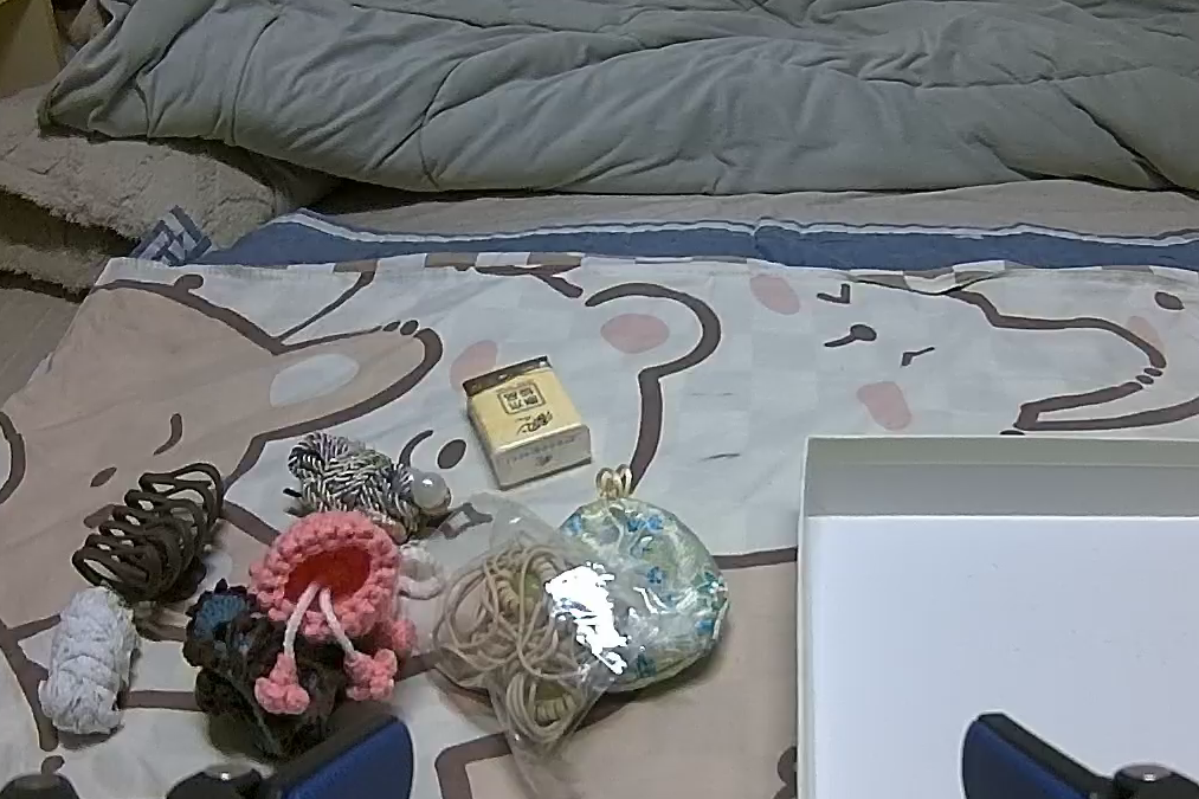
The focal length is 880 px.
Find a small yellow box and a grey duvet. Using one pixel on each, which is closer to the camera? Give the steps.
Small yellow box: at (521, 412), depth ~ 47.4 cm
Grey duvet: at (410, 32), depth ~ 74.2 cm
Depths: 47.4 < 74.2
Answer: small yellow box
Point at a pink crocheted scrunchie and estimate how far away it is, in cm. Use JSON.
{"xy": [323, 578], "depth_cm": 32.9}
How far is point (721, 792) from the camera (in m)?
0.336
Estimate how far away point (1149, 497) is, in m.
0.424
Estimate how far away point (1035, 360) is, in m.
0.536
